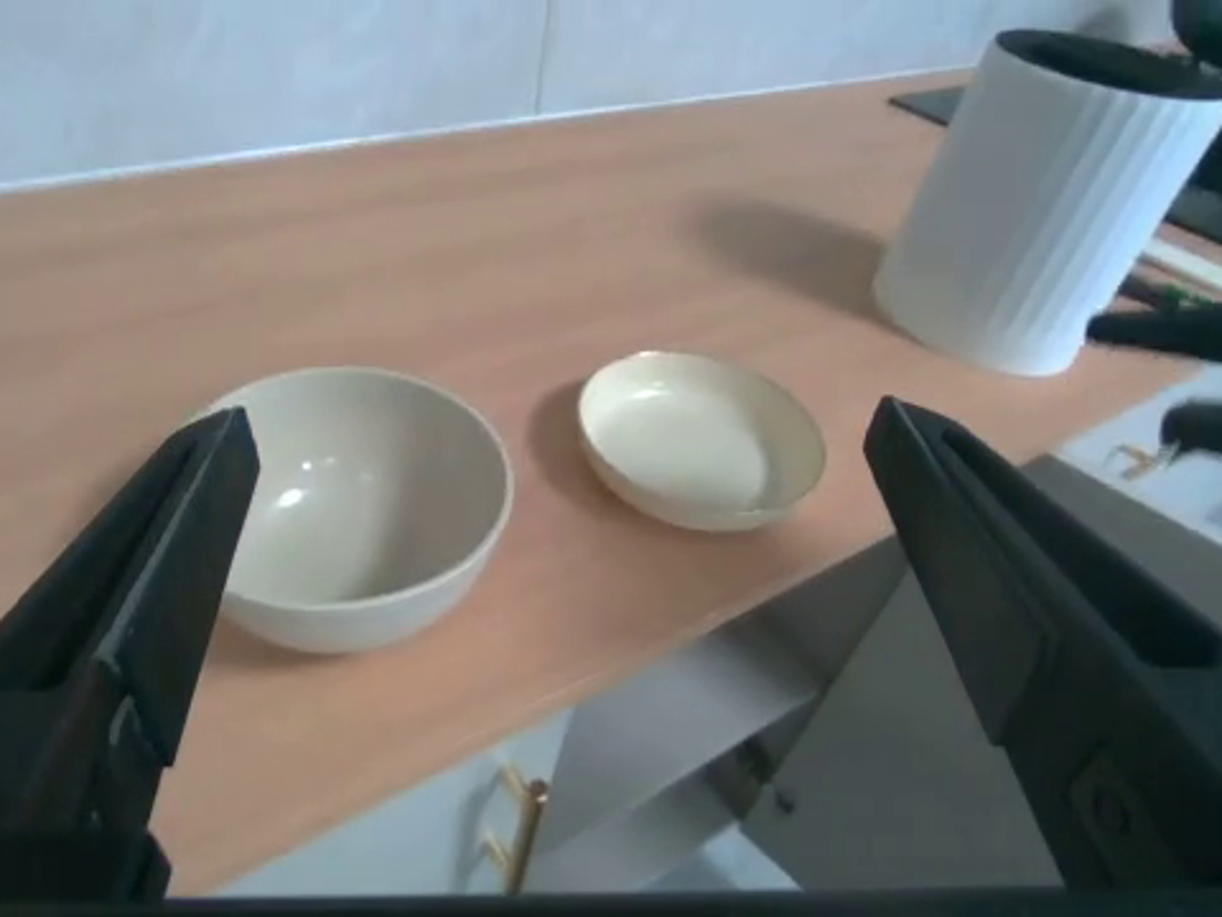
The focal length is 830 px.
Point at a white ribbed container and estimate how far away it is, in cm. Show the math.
Position in the image: (1039, 207)
Opposite edges: (943, 146), (1144, 246)
Apparent size = sqrt((1144 - 943)^2 + (246 - 146)^2) = 225 px
Actual size: about 13.0 cm
Depth = focal length * actual size / apparent size = 830 * 13.0 / 225 = 48.0 cm
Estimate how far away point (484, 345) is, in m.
0.523
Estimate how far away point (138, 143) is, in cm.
63.1
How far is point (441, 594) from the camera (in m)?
0.303
